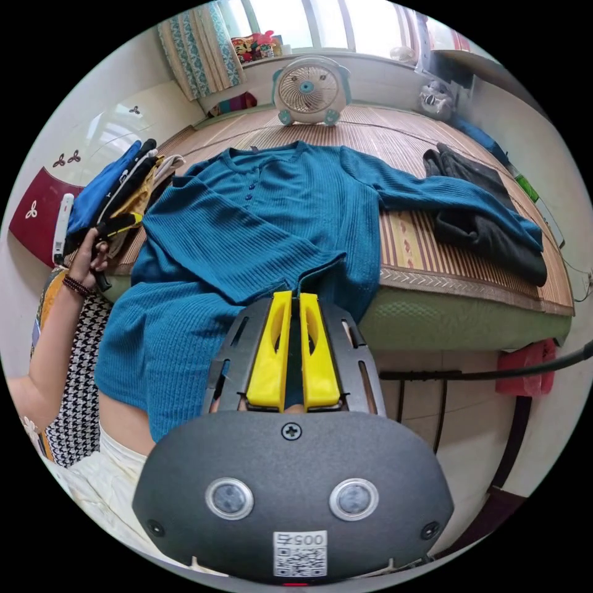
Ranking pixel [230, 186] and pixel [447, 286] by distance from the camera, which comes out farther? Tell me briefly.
Pixel [230, 186] is more distant.

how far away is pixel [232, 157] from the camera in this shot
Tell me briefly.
Approximately 35.4 centimetres.

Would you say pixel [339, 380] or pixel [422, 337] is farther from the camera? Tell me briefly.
I think pixel [422, 337].

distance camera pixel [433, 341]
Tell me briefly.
It's roughly 20.6 centimetres from the lens.

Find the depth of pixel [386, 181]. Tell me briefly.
Estimated at 24.2 centimetres.

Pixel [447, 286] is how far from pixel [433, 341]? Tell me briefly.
Straight line: 8.5 centimetres.

